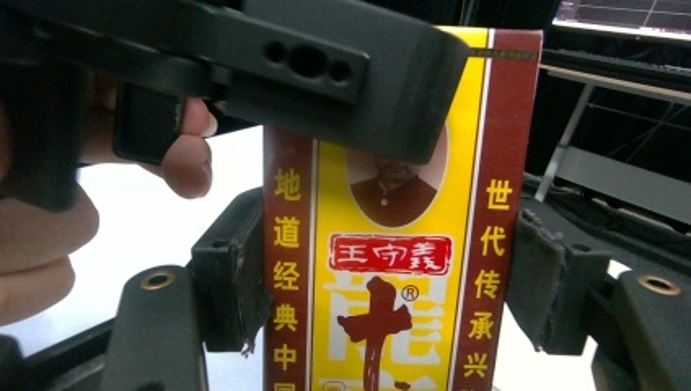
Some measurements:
Operator: What depth does the camera see the surface at [93, 248] at?
A: 9 cm B: 36 cm C: 18 cm D: 73 cm
Robot: B
Operator: how far between the surface at [580, 210] and the surface at [486, 326]
A: 219 cm B: 605 cm C: 364 cm D: 131 cm
Robot: A
Operator: depth of the surface at [69, 362]
A: 85 cm B: 26 cm C: 47 cm
Robot: B
Operator: what is distance of the surface at [339, 357] to the camera
A: 8 cm B: 16 cm
Robot: A
Operator: The surface at [613, 206] closer than 130 cm to the lens?
A: Yes B: No
Robot: B
Operator: please estimate depth for the surface at [580, 210]
A: 312 cm B: 188 cm C: 853 cm D: 515 cm
Robot: B
